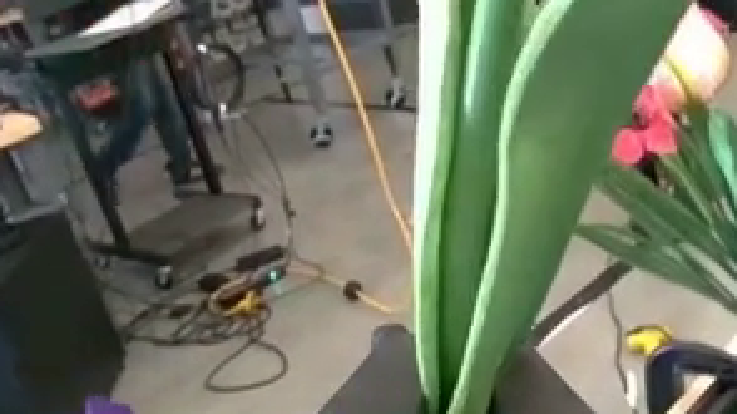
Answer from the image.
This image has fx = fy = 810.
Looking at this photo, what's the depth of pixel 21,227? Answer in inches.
97.6 inches

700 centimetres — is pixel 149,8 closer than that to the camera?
yes

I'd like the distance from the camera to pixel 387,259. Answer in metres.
2.945 metres

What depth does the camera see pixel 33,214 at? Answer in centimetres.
260.8 centimetres

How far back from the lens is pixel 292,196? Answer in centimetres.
380.5 centimetres

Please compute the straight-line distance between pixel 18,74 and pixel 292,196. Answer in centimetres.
128.7 centimetres

